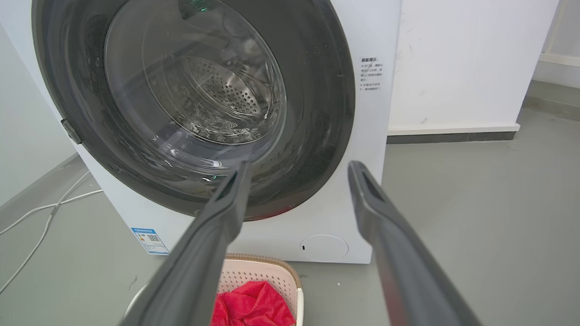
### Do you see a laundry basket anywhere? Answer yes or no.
yes

